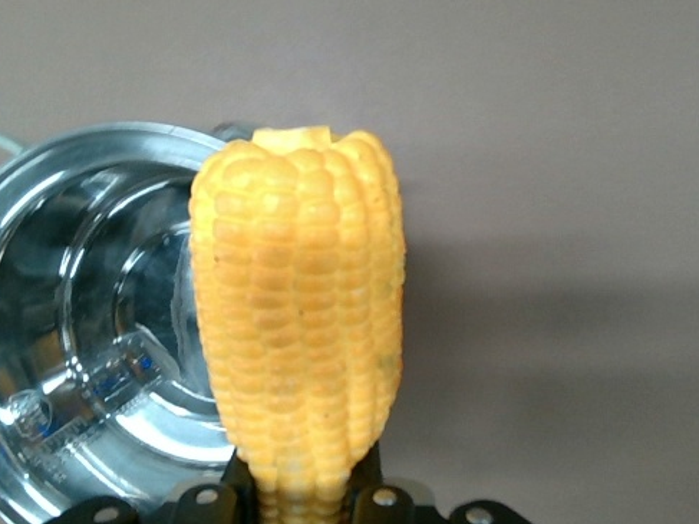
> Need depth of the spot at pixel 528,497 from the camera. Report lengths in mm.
392 millimetres
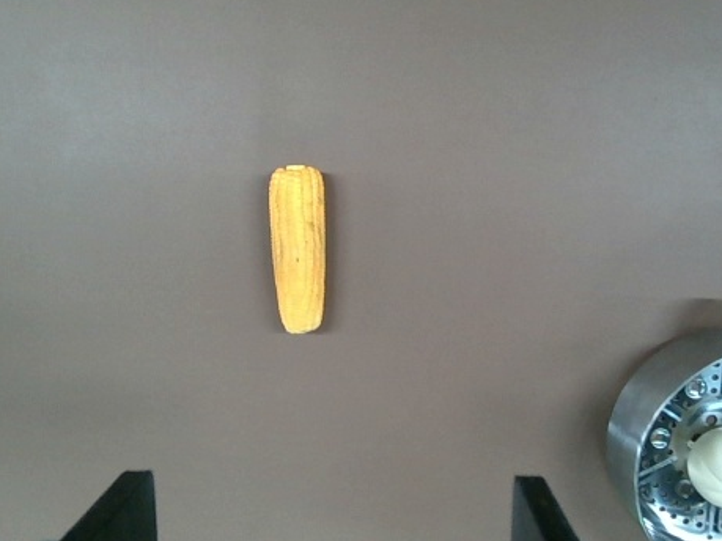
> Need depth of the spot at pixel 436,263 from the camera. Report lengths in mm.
590 millimetres
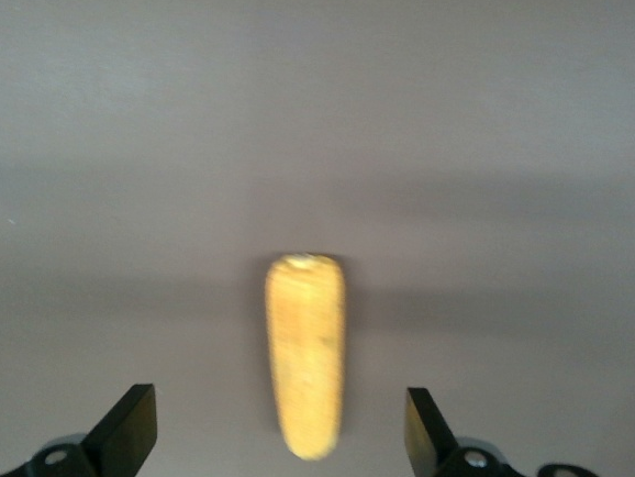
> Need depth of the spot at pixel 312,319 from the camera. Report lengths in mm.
277 millimetres
